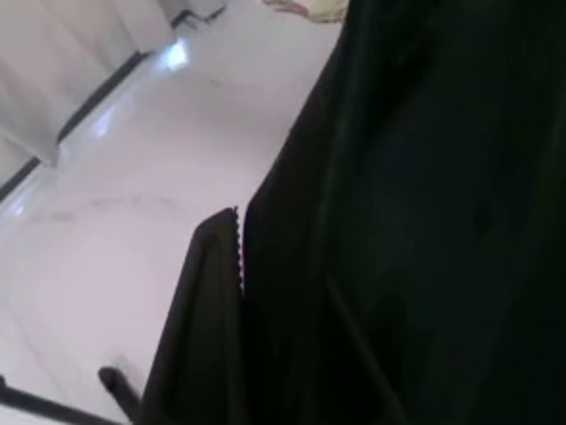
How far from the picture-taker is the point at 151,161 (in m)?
1.439

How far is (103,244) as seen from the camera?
4.491ft

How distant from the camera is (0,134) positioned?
1.432m

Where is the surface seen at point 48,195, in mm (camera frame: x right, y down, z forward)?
(-580, -43, 1485)

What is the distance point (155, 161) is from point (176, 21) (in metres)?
0.398

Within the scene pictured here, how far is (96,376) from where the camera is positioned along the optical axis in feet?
4.007

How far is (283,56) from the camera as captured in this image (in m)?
1.463

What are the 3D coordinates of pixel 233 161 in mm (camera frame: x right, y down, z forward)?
(-110, -111, 1370)

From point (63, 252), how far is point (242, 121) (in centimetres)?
51.2

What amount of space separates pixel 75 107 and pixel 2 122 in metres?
0.211

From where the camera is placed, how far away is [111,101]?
1.555m

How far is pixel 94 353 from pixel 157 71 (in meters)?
0.729

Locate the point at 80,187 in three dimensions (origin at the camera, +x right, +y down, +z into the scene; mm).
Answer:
(-489, -60, 1464)

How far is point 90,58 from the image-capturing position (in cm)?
151.6

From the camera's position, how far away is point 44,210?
1463 mm

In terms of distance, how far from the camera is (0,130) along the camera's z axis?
137.3cm

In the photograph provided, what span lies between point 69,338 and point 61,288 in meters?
0.125

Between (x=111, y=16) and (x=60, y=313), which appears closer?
(x=60, y=313)

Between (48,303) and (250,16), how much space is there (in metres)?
0.843
